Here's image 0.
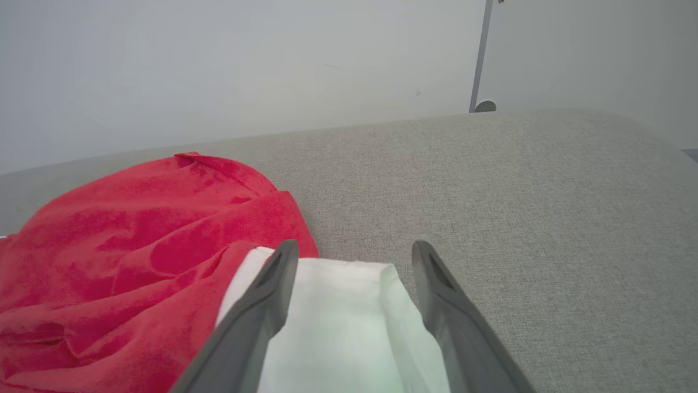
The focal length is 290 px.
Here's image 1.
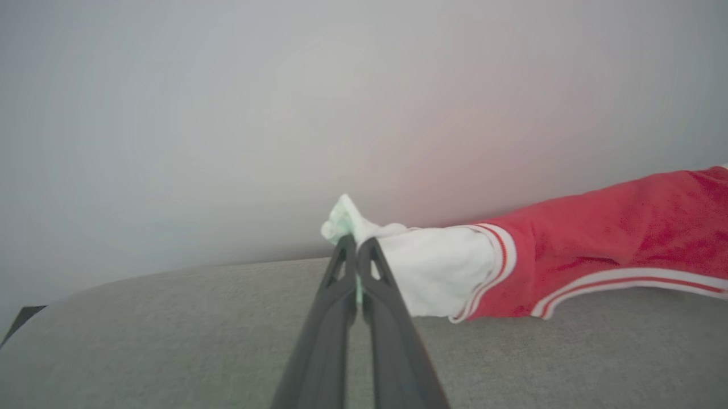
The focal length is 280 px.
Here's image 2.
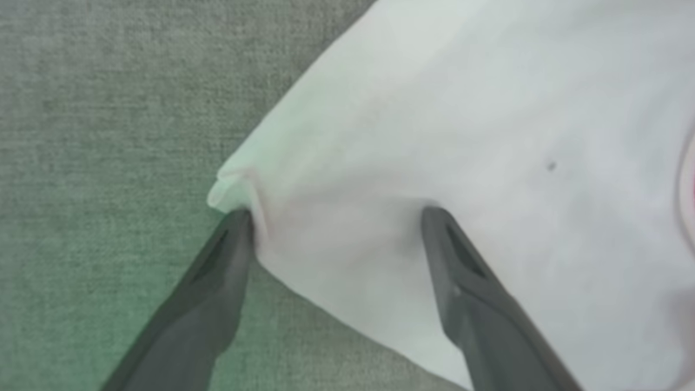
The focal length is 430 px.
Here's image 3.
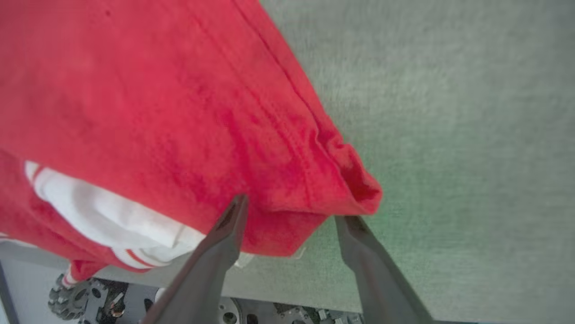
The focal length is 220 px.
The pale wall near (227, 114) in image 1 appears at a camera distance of 277 millimetres.
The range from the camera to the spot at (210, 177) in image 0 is 259 millimetres.
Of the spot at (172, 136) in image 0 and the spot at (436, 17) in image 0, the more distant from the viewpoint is the spot at (172, 136) in image 0.
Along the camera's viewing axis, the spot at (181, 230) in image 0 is 199 millimetres out.
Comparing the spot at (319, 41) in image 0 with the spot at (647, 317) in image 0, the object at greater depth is the spot at (319, 41) in image 0.
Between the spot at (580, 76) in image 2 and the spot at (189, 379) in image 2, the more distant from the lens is the spot at (580, 76) in image 2.
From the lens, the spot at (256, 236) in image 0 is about 207 millimetres away.
